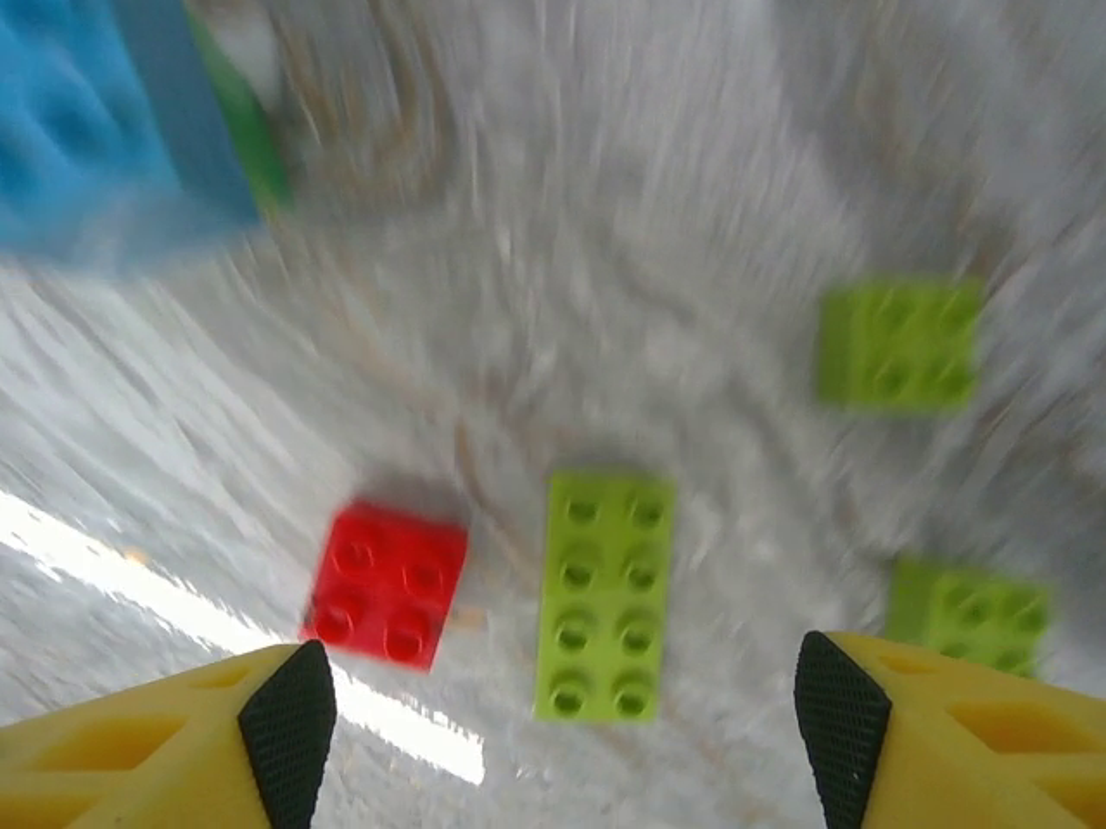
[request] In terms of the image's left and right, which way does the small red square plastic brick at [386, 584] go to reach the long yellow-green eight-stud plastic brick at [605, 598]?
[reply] right
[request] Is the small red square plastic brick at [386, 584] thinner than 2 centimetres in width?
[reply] no
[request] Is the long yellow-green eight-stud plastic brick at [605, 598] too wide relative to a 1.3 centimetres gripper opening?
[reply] yes
